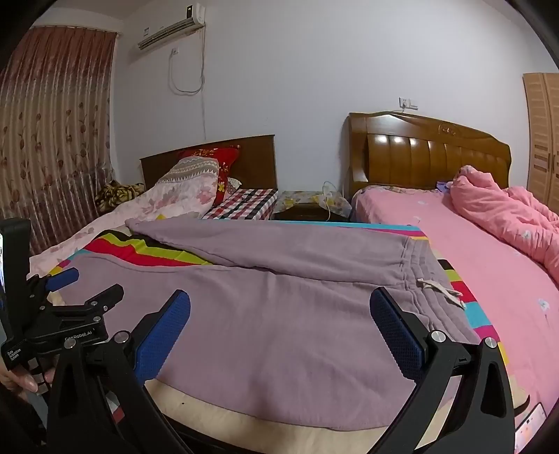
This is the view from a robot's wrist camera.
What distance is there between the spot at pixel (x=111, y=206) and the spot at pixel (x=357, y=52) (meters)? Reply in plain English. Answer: Best guess: 2.65 m.
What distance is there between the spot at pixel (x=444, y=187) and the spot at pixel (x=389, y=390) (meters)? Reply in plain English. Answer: Best guess: 1.66 m.
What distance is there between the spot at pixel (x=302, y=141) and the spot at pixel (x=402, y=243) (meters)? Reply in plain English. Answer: Best guess: 1.40 m.
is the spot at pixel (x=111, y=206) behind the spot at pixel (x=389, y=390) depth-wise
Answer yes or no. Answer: Yes.
